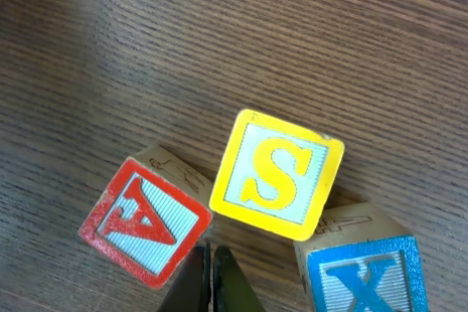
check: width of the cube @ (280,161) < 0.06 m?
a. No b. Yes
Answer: b
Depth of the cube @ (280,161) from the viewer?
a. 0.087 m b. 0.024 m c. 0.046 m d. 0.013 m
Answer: a
